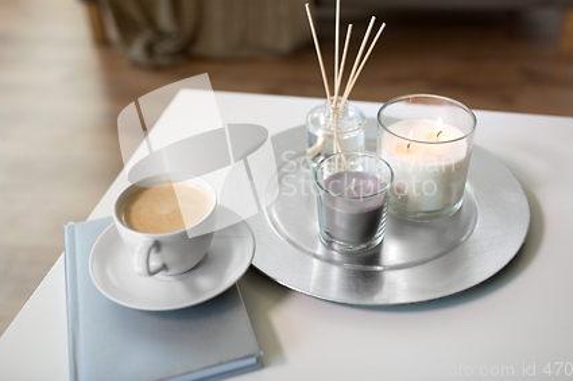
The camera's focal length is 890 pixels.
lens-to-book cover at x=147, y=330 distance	30.8 inches.
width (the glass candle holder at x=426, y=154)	3.7 inches.
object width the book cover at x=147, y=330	5.5 inches.
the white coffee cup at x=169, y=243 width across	3.4 inches.
